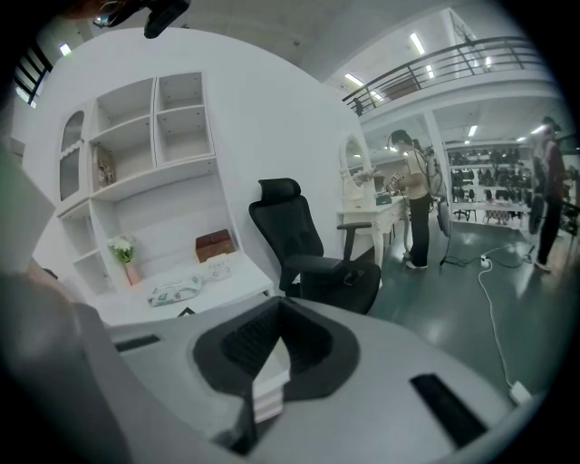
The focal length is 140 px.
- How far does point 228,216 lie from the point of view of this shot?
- 67.9 cm.
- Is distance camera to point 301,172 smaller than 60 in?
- Yes.
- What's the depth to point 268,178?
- 92.5 cm.
